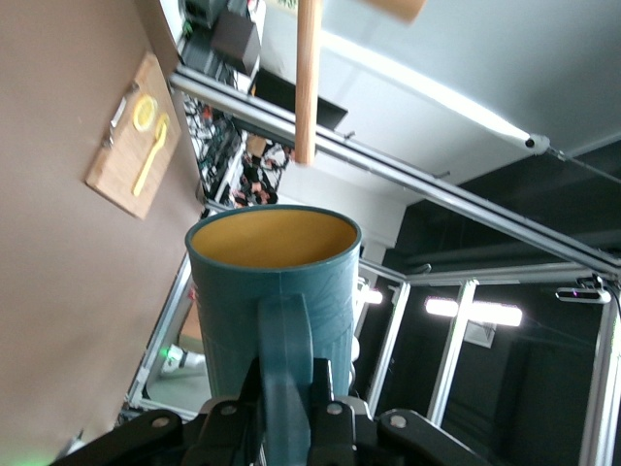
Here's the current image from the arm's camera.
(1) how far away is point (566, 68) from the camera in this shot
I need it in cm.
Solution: approx. 258 cm
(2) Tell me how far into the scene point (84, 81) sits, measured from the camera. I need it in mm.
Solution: approx. 474 mm
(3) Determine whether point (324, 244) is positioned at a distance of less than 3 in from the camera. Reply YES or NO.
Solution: NO
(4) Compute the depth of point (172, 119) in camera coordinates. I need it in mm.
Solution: approx. 820 mm
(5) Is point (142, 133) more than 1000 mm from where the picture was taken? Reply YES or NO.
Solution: NO
